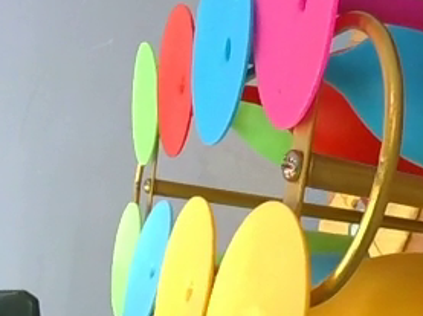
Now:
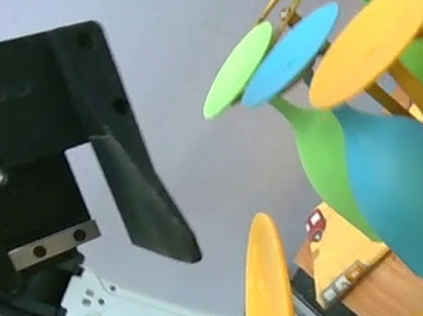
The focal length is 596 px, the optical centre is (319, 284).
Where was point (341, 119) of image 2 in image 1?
hidden
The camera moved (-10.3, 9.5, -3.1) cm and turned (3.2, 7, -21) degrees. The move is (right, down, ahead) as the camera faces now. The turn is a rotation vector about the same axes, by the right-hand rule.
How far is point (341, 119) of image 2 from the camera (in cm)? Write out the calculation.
In image 1: hidden, so can't triangulate
Estimated depth ≈ 35.6 cm
